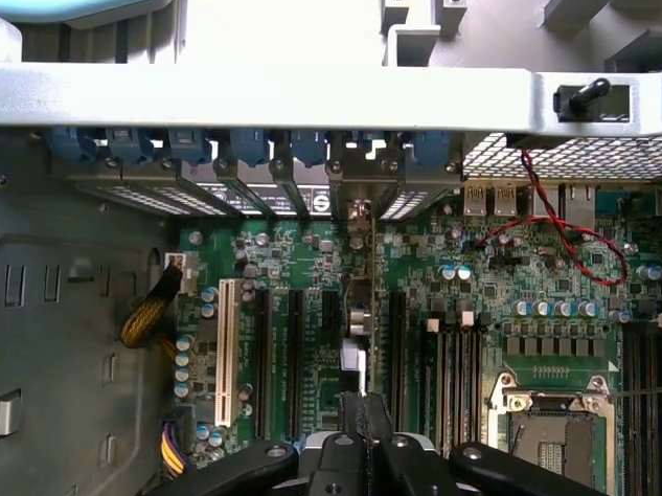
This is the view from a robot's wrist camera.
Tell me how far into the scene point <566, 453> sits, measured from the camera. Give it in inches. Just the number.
9.7
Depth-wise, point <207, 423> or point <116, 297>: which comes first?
point <116, 297>
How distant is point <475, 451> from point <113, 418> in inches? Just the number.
7.0
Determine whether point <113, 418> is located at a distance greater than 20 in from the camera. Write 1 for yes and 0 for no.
0
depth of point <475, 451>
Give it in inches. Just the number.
3.9
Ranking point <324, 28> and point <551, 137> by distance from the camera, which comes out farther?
point <324, 28>
